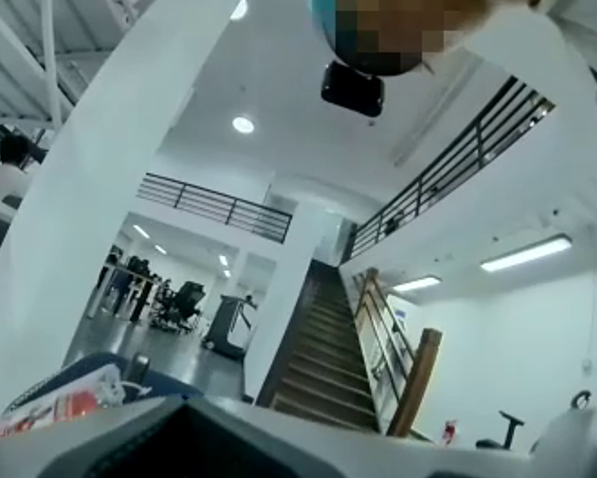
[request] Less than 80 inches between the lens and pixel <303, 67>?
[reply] no
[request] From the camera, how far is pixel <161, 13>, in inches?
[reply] 30.4 inches
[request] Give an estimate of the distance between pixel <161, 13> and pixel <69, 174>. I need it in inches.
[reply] 28.5 inches
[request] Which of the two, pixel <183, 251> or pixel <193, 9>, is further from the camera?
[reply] pixel <183, 251>
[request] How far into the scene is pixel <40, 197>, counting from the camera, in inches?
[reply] 19.6 inches
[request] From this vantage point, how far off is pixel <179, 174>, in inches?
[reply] 237.7 inches
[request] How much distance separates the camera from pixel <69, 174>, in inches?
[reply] 21.4 inches
